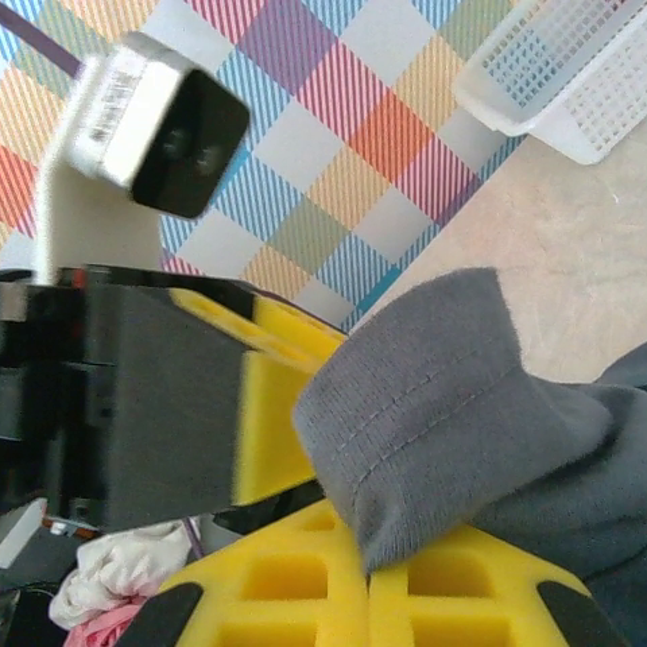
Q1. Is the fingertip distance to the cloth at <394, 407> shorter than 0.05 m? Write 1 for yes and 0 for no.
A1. 1

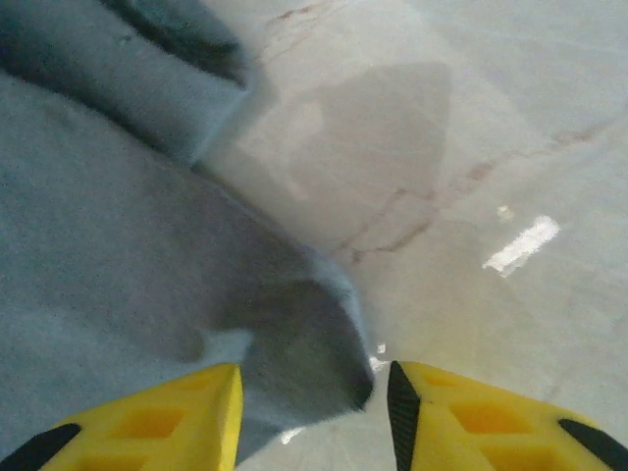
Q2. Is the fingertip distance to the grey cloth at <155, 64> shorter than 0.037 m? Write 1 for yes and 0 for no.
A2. 0

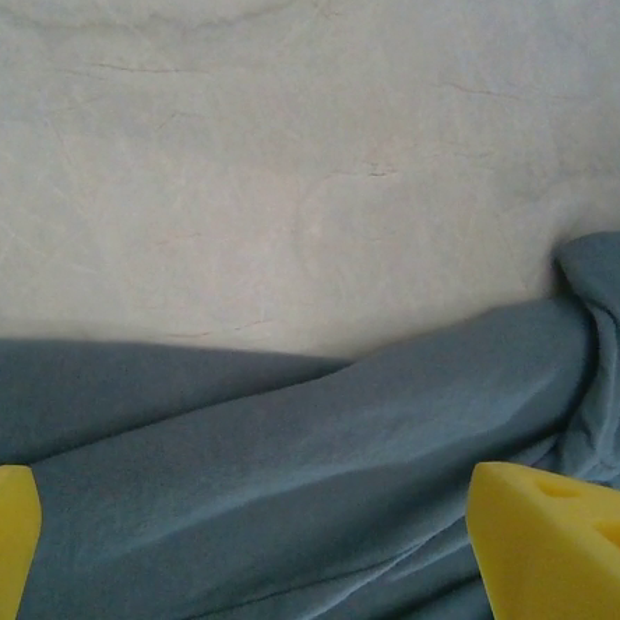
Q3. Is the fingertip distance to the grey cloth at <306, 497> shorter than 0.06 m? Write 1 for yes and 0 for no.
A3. 0

